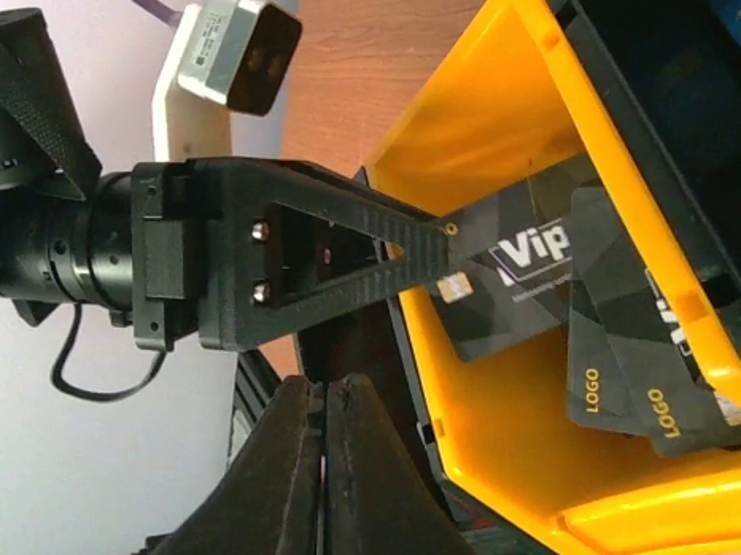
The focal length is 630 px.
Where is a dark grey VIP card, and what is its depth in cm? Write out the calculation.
Position in the image: (681, 414)
Endpoints: (567, 218), (707, 447)
Size in the image = sqrt((707 - 567)^2 + (447 - 218)^2) = 268 px
Actual size: about 8.1 cm
Depth = focal length * actual size / size in the image = 630 * 8.1 / 268 = 19.0 cm
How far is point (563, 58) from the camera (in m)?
0.184
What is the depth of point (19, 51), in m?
0.229
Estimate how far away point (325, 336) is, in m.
0.365
